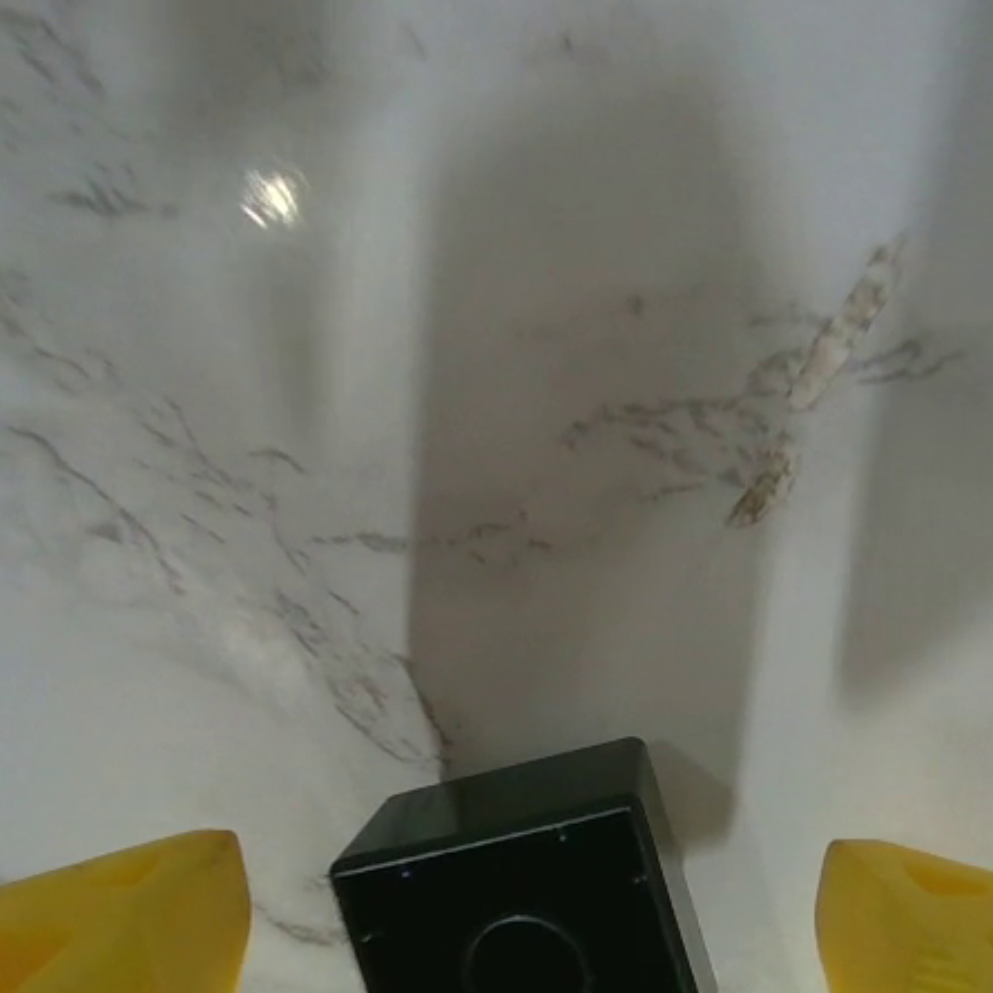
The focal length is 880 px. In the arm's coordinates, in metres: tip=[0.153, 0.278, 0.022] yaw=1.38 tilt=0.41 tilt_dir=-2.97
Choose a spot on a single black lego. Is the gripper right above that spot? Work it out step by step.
Single black lego: at (529, 940)
Spot straight below the gripper: (534, 881)
Gap right in the picture ~ 0.002 m
Gap up in the picture ~ -0.003 m
Picture right, in the arm's axes = (cos(yaw), sin(yaw)) = (cos(1.38), sin(1.38)) = (0.190, 0.982)
Picture up, in the arm's axes = (-sin(yaw), cos(yaw)) = (-0.982, 0.190)
Move = gap right * picture right + gap up * picture up = 0.002 * (0.190, 0.982) + (-0.003) * (-0.982, 0.190) = (0.003, 0.001) m
New position = tip + move = (0.153, 0.278) + (0.003, 0.001) = (0.156, 0.279) m
Distance to move = sqrt(0.003**2 + 0.001**2) = 0.003 m
Lined up (within 0.02 m)? 0.003 < 0.02, so yes
